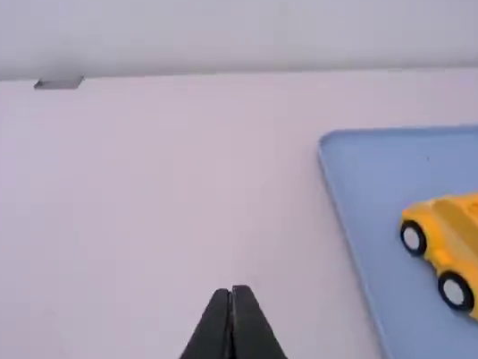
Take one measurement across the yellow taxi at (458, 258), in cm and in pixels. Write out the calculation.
Actual size ≈ 8.1 cm
Endpoints: (458, 195), (458, 310)
Size in pixels = 310 - 195 = 115 px
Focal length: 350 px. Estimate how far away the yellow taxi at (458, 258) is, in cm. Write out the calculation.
Distance = focal length × actual size / size in pixels = 350 × 8.1 / 115 = 24.7 cm
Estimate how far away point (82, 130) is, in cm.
42.8
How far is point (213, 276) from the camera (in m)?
0.279
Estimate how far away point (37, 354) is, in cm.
23.7
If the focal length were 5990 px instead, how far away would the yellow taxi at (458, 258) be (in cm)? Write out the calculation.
Distance = focal length × actual size / size in pixels = 5990 × 8.1 / 115 = 421.9 cm
